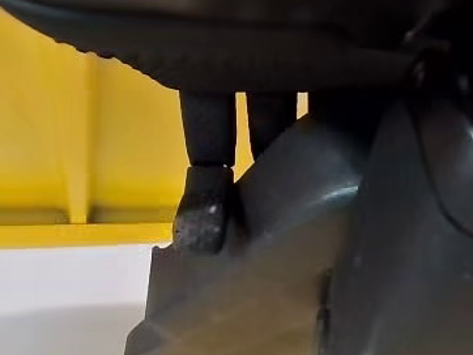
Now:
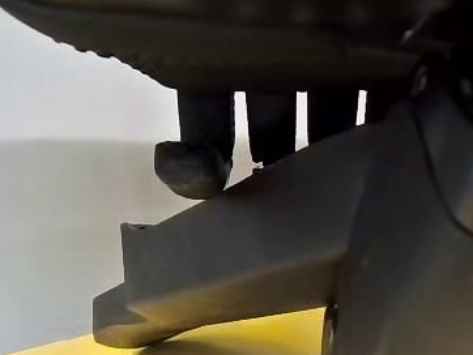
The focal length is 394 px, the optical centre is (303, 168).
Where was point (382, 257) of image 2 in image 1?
on the gripper
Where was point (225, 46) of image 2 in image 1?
on the gripper
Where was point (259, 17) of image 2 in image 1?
on the gripper
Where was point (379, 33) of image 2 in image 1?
on the gripper
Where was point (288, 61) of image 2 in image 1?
on the gripper
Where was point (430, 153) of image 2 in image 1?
on the gripper
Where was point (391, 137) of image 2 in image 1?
on the gripper
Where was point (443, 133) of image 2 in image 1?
on the gripper
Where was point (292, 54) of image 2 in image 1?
on the gripper
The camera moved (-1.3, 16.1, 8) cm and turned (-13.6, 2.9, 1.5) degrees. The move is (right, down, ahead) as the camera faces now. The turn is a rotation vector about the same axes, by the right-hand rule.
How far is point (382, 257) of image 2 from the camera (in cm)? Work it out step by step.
Match in image 1: it moves with the camera, so can't triangulate
Estimated depth ≈ 6.9 cm
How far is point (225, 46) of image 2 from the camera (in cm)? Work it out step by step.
Match in image 1: it moves with the camera, so can't triangulate
Estimated depth ≈ 6.6 cm
